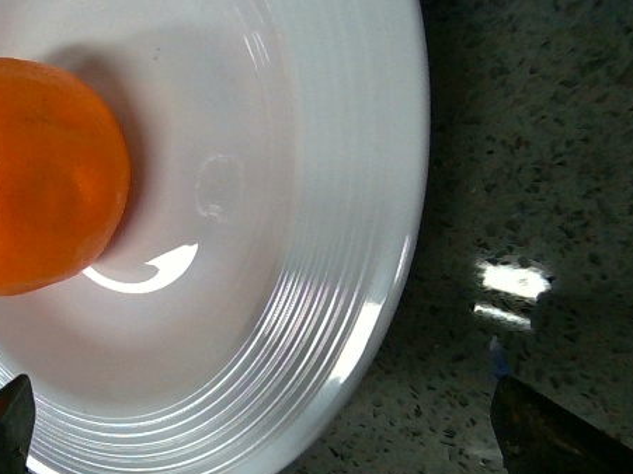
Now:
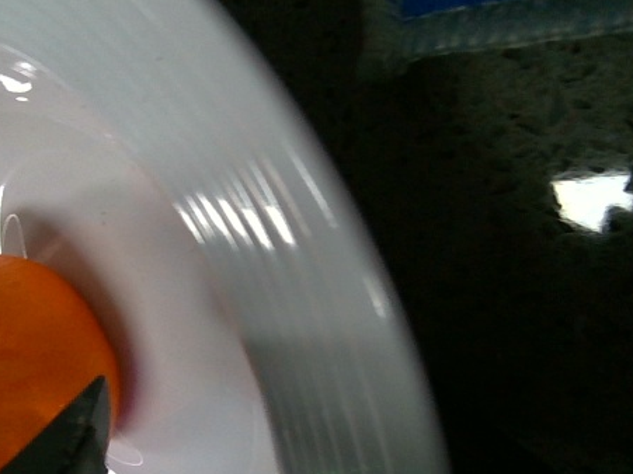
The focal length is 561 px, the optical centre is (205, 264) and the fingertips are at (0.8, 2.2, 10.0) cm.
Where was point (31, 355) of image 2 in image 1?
[84, 133]
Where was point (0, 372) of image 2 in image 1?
[58, 134]
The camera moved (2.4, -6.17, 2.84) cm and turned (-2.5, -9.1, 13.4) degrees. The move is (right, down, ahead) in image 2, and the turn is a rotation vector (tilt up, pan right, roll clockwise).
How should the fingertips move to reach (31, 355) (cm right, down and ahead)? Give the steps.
Match in image 1: (84, 133)
Lens distortion: small
Without the rotation = (84, 133) rotated by (2.5, 9.1, -13.4) degrees = (144, 132)
Shift in y = 132 − 355 = -223 px
Pixels from centre = 132 − 264 = -132 px
Depth = (focal length × move down − pixels from centre × move ahead) / shift = (561 × (-6.17) − (-132) × 2.84) / (-223) = (-3461.37 − (-374.88)) / (-223) = -3086.49 / (-223) = 13.8 cm
Right of the camera = (x − centre x) × depth / focal length = (31 − 205) × 13.8 / 561 = -4.3 cm
Down from the camera = (y − centre y) × depth / focal length = (355 − 264) × 13.8 / 561 = 2.2 cm
From the fingertips = (right, down, depth) − fingertips = (-4.3, 2.2, 13.8) − (0.8, 2.2, 10.0) = (-5.1, 0.0, 3.8) cm
Between the fingers? no
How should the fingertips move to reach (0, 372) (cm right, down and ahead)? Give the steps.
Match in image 1: (58, 134)
Lens distortion: small
Without the rotation = (58, 134) rotated by (2.5, 9.1, -13.4) degrees = (120, 139)
Shift in y = 139 − 372 = -233 px
Pixels from centre = 139 − 264 = -125 px
Depth = (focal length × move down − pixels from centre × move ahead) / shift = (561 × (-6.17) − (-125) × 2.84) / (-233) = (-3461.37 − (-355)) / (-233) = -3106.37 / (-233) = 13.3 cm
Right of the camera = (x − centre x) × depth / focal length = (0 − 205) × 13.3 / 561 = -4.9 cm
Down from the camera = (y − centre y) × depth / focal length = (372 − 264) × 13.3 / 561 = 2.6 cm
From the fingertips = (right, down, depth) − fingertips = (-4.9, 2.6, 13.3) − (0.8, 2.2, 10.0) = (-5.7, 0.4, 3.3) cm
Between the fingers? no
